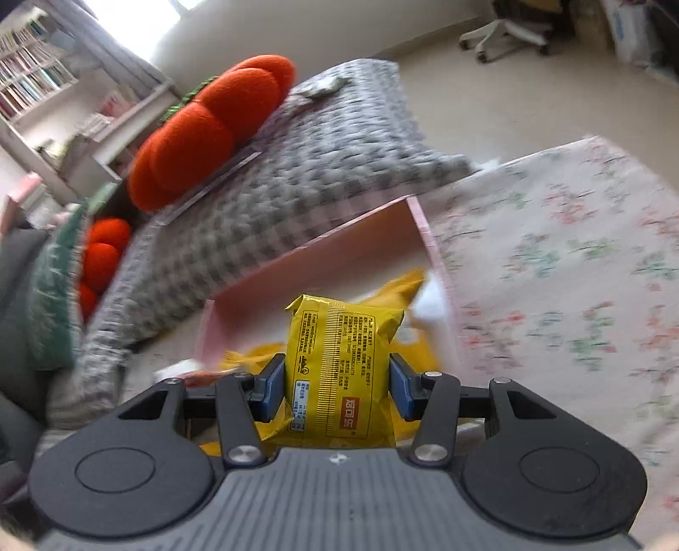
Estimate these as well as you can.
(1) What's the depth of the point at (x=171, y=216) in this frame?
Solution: 19.5 in.
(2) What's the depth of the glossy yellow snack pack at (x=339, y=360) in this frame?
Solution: 4.7 in.
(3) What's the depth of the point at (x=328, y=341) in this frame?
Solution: 4.9 in.
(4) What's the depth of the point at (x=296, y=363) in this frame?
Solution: 4.8 in.
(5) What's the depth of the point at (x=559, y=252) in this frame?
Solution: 7.9 in.
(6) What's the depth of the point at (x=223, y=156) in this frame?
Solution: 16.2 in.
